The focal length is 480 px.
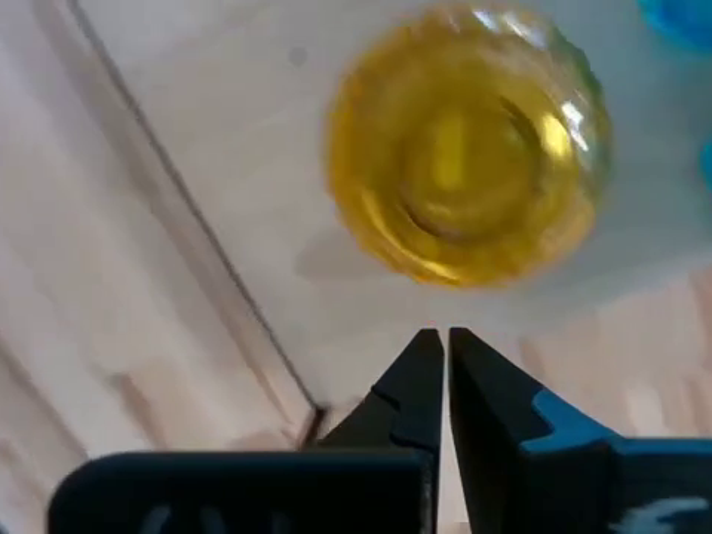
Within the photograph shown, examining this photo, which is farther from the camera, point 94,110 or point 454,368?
point 94,110

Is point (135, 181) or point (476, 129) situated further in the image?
point (135, 181)

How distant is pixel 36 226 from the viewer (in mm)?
259

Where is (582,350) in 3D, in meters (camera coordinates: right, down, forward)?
(0.116, 0.043, 0.235)

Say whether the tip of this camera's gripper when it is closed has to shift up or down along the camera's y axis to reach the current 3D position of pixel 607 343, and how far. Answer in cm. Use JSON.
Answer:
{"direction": "down", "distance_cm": 2.0}

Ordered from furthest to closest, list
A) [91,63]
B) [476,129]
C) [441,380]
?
[91,63]
[476,129]
[441,380]

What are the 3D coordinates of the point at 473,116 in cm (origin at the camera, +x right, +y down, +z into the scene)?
(3.4, -4.3, 13.4)

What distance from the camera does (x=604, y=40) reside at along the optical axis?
15.0cm

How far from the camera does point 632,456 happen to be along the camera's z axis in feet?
0.110

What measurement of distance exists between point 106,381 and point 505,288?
0.764 ft

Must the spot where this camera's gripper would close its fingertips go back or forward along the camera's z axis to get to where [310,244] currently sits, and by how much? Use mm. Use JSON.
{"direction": "forward", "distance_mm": 83}

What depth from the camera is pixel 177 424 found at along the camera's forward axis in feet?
0.952

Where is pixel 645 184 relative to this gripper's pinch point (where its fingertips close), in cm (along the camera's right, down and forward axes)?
(8.3, -4.8, 5.4)

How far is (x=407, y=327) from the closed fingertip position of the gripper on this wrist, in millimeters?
88

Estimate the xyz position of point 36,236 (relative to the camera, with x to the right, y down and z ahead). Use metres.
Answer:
(-0.164, -0.016, 0.261)

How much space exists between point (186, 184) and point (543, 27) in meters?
0.140

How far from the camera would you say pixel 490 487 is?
68 mm

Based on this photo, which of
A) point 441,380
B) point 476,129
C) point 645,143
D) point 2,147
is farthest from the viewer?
point 2,147

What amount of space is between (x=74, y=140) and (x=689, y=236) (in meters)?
0.270

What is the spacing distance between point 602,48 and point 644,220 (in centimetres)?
6.2

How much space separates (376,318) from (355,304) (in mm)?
10

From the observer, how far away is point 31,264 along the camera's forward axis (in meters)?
0.268

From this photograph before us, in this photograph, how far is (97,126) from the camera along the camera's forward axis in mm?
236

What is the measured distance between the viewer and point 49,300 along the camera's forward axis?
274mm

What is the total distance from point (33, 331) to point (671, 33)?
329 millimetres

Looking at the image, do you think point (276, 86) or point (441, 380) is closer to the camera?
point (441, 380)

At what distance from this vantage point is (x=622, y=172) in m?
0.162
